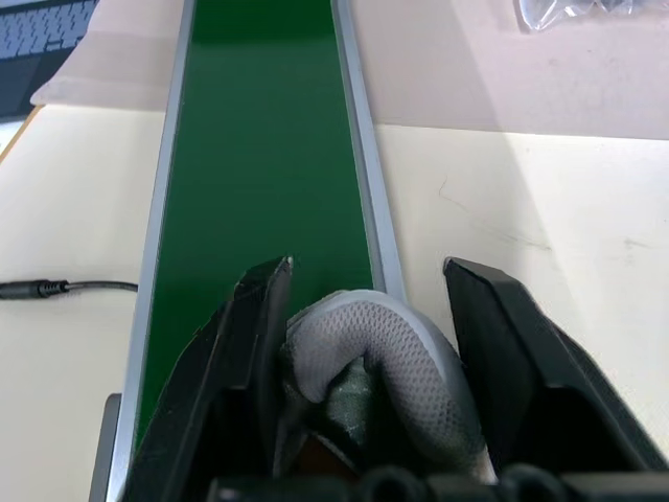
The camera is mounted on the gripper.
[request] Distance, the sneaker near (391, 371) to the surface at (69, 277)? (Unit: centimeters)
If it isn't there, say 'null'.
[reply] Around 18.5 centimetres
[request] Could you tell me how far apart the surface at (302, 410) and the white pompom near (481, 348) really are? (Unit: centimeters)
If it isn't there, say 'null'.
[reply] null
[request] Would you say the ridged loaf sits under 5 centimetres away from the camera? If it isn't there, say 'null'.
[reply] null
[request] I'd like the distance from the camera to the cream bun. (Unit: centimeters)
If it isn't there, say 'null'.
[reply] null
